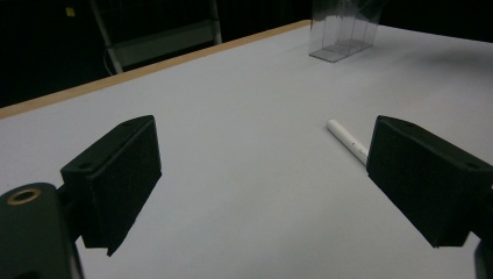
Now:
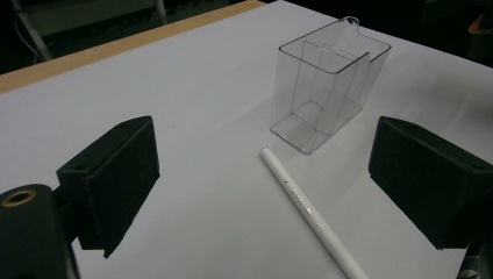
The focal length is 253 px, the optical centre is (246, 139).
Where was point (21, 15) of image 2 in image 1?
[109, 50]
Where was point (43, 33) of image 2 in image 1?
[124, 64]
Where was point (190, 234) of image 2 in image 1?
[265, 180]
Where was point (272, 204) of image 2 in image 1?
[339, 162]
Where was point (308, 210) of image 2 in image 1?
hidden
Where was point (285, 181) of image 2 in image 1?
[351, 143]
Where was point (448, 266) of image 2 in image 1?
out of view
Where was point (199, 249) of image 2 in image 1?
[274, 191]
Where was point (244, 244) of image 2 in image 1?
[315, 190]
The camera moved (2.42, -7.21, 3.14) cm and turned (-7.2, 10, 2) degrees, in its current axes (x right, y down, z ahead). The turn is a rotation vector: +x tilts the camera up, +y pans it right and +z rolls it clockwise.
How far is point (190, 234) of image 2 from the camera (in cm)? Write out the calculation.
In image 1: (265, 180)
Lens distortion: small
With the camera's turn undone = (265, 180) rotated by (7.2, -10, -2) degrees = (222, 148)
Disparity in y = 148 - 234 = -86 px
Pixels from centre = 148 - 139 = 9 px
Depth = (focal length * move down - pixels from centre * move ahead) / disparity = (253 * (-7.21) - 9 * 3.14) / (-86) = (-1824.13 - 28.26) / (-86) = -1852.39 / (-86) = 21.5 cm
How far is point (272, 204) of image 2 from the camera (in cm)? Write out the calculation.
In image 1: (339, 162)
Lens distortion: small
With the camera's turn undone = (339, 162) rotated by (7.2, -10, -2) degrees = (291, 127)
Disparity in y = 127 - 204 = -77 px
Pixels from centre = 127 - 139 = -12 px
Depth = (focal length * move down - pixels from centre * move ahead) / disparity = (253 * (-7.21) - (-12) * 3.14) / (-77) = (-1824.13 - (-37.68)) / (-77) = -1786.45 / (-77) = 23.2 cm
